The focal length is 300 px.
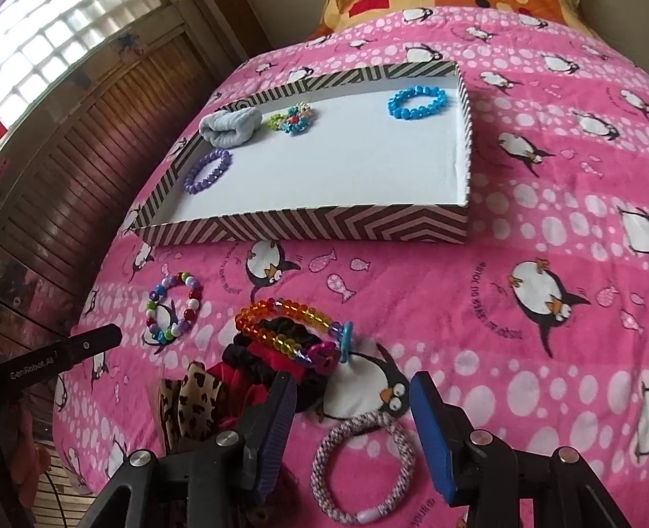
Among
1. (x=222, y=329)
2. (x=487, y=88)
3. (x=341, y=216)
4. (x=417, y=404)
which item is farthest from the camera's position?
(x=487, y=88)

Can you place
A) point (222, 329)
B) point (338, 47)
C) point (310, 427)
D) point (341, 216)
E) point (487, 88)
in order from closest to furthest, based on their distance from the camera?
point (310, 427)
point (341, 216)
point (222, 329)
point (487, 88)
point (338, 47)

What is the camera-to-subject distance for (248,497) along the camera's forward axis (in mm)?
56

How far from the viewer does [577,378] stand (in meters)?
0.11

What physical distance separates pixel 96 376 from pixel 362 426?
296 millimetres

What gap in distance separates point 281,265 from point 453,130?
193 millimetres

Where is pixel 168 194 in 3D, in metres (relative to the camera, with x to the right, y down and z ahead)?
(-0.192, -0.090, 0.334)

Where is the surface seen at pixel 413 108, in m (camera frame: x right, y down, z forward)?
(0.082, -0.155, 0.262)

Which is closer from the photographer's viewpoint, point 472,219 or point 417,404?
point 417,404

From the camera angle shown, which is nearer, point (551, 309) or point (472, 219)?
point (551, 309)

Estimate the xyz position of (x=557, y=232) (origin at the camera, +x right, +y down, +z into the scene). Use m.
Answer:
(0.153, -0.026, 0.159)

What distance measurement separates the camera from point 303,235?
21.7 centimetres

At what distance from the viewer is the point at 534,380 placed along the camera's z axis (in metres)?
0.12

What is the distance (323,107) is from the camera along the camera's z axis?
13.17 inches

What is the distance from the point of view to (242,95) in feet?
1.47

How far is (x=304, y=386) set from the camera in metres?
0.15

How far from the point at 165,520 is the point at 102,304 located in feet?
1.15

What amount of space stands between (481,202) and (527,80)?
231 mm

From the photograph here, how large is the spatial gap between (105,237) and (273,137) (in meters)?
0.41

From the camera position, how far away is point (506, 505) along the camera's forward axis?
41mm

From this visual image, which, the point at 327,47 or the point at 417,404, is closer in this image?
the point at 417,404

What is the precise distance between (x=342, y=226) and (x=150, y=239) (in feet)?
0.74

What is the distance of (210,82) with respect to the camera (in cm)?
66.4
